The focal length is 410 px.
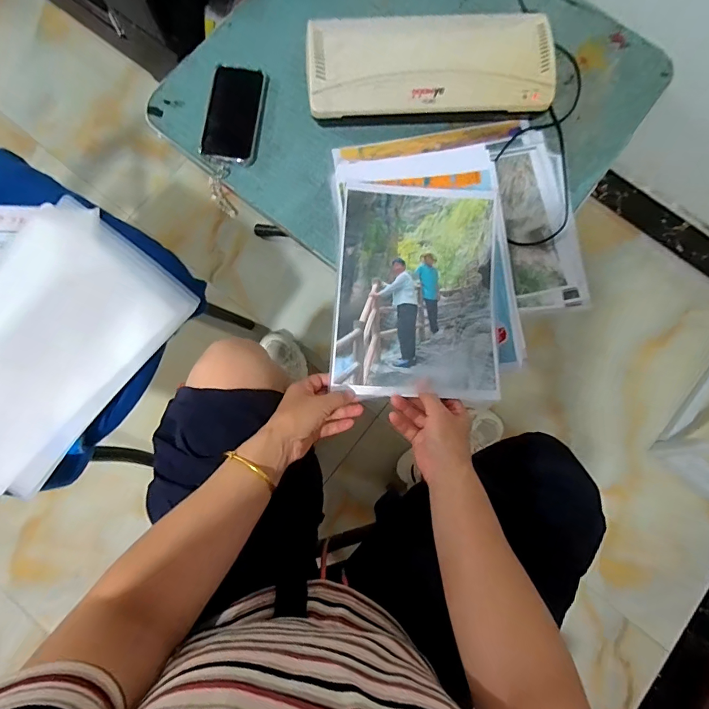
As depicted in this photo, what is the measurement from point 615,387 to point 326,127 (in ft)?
2.976

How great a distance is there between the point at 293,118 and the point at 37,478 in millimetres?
591

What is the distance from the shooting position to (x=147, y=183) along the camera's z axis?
1104 millimetres

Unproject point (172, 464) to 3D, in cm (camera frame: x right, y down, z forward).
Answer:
(-21.0, 12.7, 47.3)

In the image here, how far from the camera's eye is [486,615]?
351 millimetres

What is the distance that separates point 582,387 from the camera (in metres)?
1.018

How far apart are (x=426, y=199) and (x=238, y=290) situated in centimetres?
60.2

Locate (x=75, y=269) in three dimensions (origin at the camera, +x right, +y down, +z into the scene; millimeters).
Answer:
(-365, -112, 534)

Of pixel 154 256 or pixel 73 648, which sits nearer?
pixel 73 648

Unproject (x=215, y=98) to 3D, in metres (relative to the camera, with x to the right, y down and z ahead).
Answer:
(-0.202, -0.371, 0.594)

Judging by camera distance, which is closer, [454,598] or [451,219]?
[454,598]

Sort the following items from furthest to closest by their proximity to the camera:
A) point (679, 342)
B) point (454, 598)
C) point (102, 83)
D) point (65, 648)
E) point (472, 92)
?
point (102, 83), point (679, 342), point (472, 92), point (454, 598), point (65, 648)

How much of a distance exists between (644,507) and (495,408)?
0.391m

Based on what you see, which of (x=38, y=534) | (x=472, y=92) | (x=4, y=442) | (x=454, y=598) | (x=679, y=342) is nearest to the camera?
(x=454, y=598)

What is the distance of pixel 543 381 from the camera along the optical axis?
1009 mm

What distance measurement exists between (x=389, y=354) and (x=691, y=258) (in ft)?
3.257

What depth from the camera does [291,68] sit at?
0.614 meters

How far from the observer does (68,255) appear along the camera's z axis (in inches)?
20.99

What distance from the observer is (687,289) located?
104.4cm

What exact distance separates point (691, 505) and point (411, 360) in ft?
2.878

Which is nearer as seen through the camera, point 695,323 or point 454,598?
point 454,598

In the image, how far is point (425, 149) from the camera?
0.602 m

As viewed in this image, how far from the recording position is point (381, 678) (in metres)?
0.273
